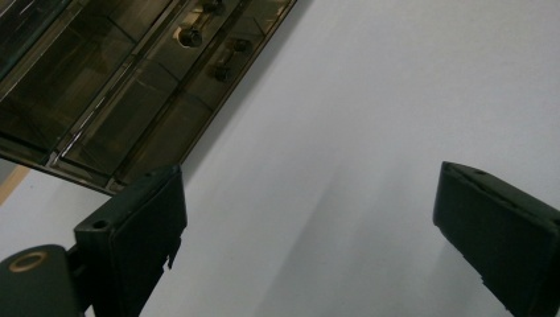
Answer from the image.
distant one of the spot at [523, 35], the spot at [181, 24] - the spot at [181, 24]
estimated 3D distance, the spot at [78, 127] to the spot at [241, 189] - 9.3 cm
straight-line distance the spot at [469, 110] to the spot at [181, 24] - 16.3 cm
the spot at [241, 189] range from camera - 17.6 cm
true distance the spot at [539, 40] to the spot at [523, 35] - 0.7 cm
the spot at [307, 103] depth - 18.2 cm
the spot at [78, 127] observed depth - 15.0 cm
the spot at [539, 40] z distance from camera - 13.7 cm
